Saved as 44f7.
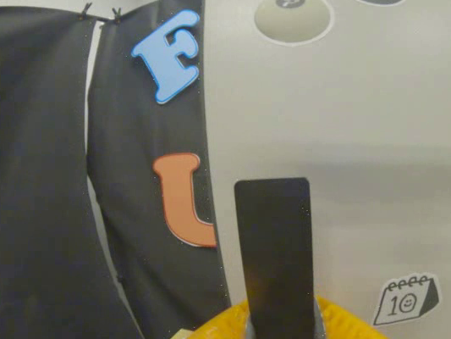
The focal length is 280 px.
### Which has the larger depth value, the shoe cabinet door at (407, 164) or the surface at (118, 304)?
surface at (118, 304)

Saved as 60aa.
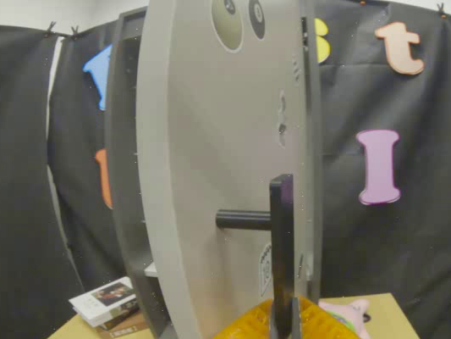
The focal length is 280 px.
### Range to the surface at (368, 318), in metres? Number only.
0.686

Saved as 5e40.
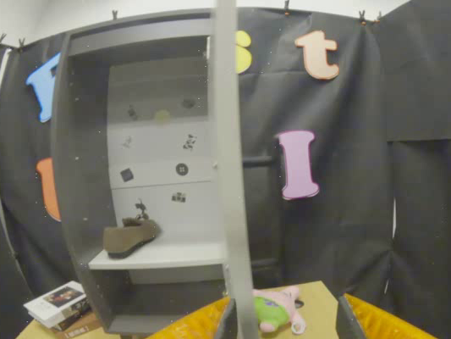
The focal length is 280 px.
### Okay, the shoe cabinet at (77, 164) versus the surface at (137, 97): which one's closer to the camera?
shoe cabinet at (77, 164)

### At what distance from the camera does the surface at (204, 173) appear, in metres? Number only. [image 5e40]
0.849

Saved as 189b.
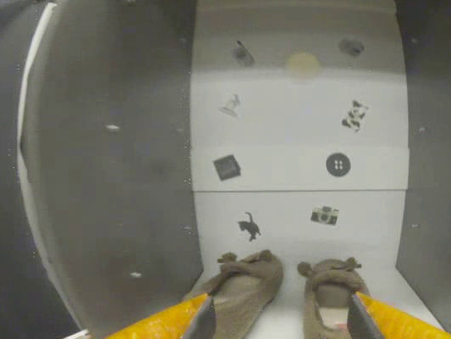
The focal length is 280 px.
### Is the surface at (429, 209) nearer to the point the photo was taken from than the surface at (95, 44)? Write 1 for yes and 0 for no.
0

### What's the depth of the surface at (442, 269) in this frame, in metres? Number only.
0.237

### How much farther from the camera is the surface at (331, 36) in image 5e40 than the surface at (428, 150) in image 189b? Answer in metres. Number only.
0.844

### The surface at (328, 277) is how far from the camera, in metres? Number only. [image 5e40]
1.181

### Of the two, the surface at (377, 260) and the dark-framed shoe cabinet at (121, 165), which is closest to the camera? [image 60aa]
dark-framed shoe cabinet at (121, 165)

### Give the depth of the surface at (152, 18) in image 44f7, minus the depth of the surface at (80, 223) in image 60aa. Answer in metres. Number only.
-0.202

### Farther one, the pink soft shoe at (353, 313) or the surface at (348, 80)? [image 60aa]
surface at (348, 80)

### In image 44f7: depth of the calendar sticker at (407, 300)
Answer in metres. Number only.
0.135

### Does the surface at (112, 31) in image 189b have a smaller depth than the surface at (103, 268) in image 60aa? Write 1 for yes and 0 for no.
1

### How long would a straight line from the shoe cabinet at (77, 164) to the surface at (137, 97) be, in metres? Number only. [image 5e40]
0.340

